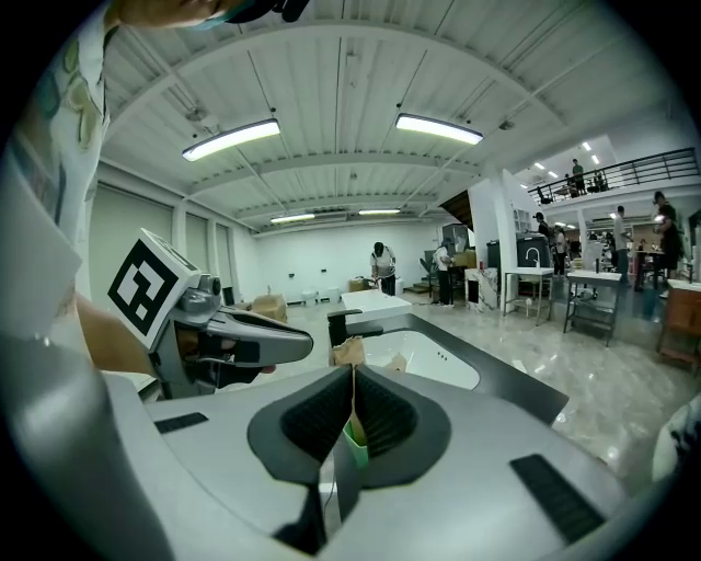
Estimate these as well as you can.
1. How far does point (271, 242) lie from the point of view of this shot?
Roughly 16.3 feet.
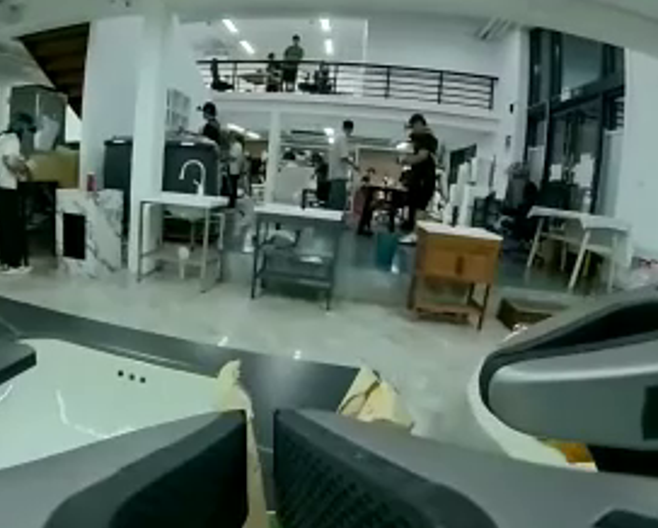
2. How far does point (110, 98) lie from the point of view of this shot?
Roughly 11.6 feet.
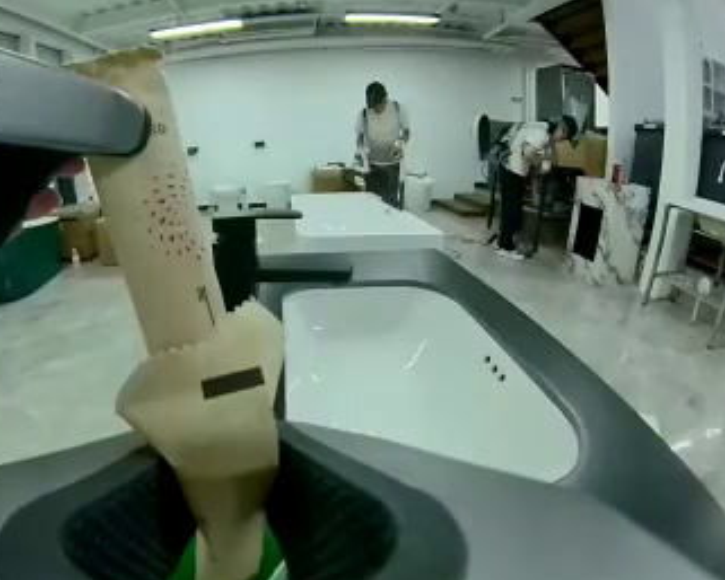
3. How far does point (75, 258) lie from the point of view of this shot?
Roughly 8.9 feet.
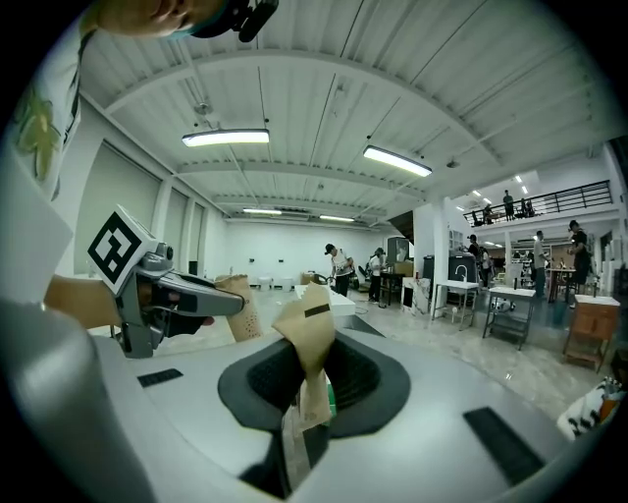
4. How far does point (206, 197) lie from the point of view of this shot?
Roughly 12.1 feet.
